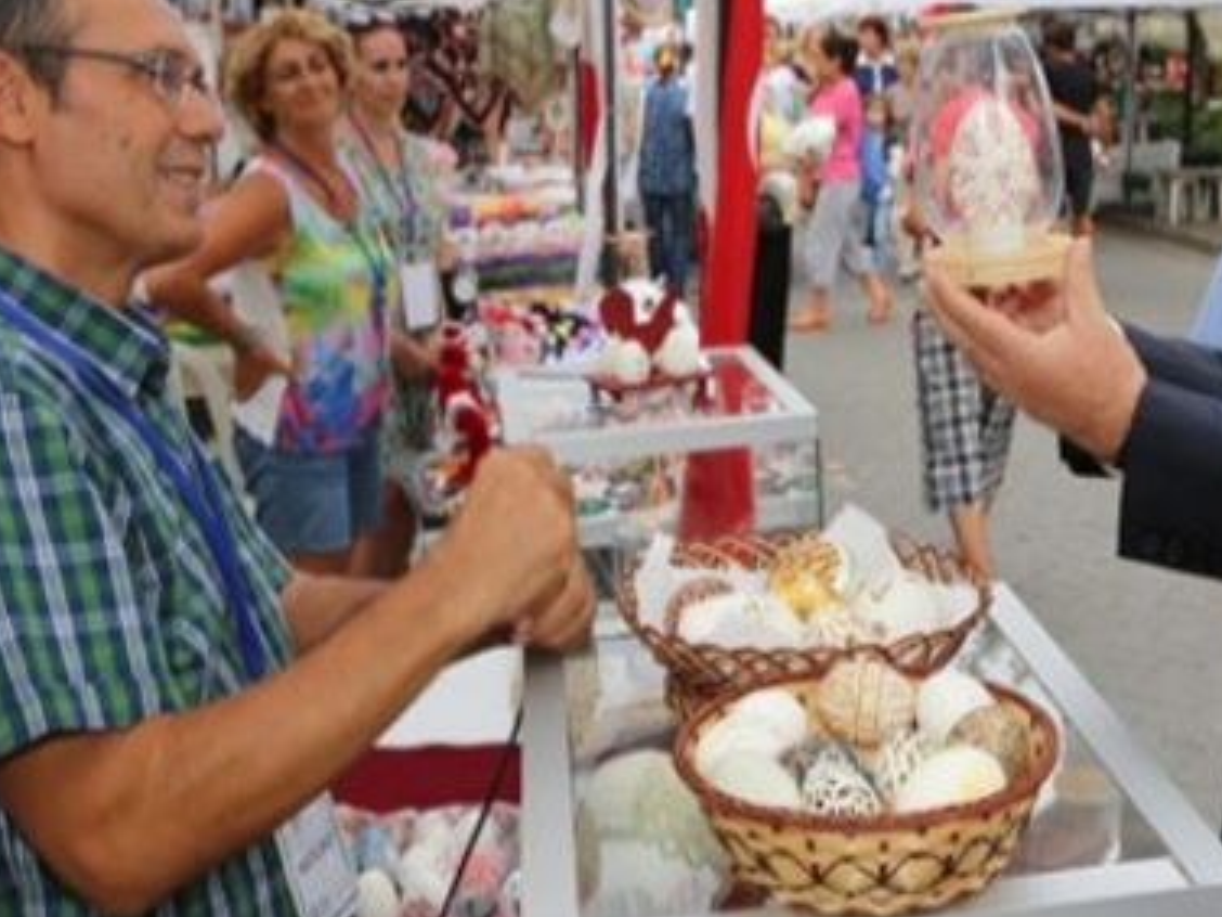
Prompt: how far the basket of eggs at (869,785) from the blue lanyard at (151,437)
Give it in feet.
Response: 2.1

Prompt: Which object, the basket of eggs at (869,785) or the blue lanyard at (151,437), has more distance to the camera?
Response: blue lanyard

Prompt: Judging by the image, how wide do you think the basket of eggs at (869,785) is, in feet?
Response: 0.7

